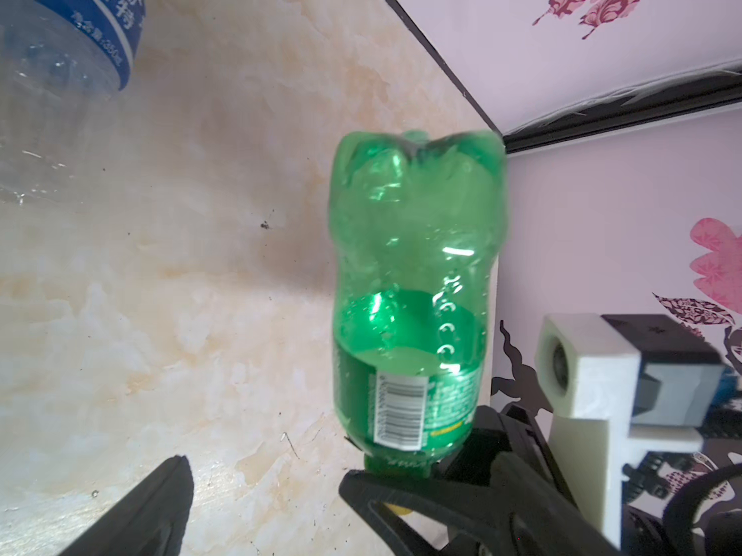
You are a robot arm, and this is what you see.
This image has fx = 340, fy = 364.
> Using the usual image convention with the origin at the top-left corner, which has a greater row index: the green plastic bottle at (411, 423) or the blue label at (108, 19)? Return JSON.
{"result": "the green plastic bottle"}
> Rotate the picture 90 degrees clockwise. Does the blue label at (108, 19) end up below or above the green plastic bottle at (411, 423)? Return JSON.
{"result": "above"}
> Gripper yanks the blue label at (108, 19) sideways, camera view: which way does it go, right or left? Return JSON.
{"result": "right"}
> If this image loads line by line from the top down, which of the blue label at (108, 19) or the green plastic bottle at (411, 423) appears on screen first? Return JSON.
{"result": "the blue label"}
